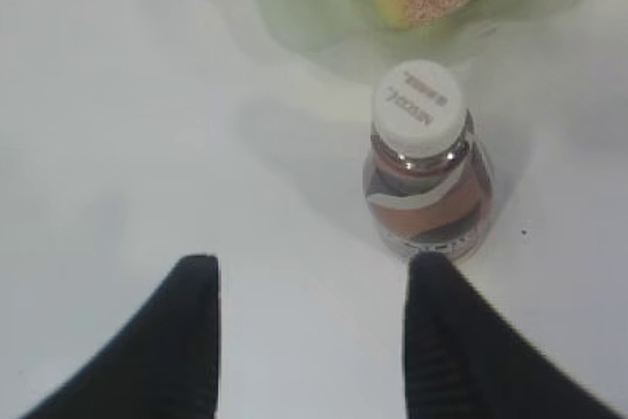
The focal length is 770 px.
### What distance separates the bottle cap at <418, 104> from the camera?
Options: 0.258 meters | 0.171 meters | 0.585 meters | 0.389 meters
0.258 meters

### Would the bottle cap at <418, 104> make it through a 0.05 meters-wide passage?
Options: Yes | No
Yes

